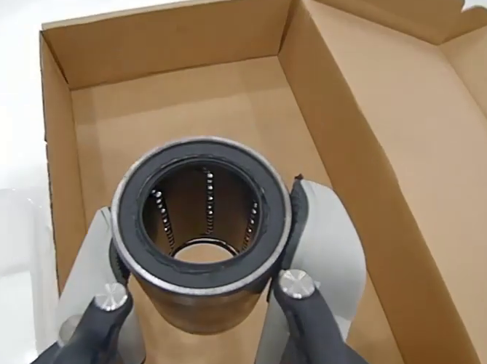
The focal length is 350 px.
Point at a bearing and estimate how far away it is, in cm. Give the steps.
Position in the image: (200, 272)
Endpoints: (136, 279), (279, 178)
Size in pixels = √((279 − 136)² + (279 − 178)²) = 175 px
Actual size ≈ 5.4 cm
Distance from the camera = focal length × actual size ÷ size in pixels = 350 × 5.4 ÷ 175 = 10.8 cm
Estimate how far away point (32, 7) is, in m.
0.35
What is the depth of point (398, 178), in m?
0.21
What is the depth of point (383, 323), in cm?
24.1
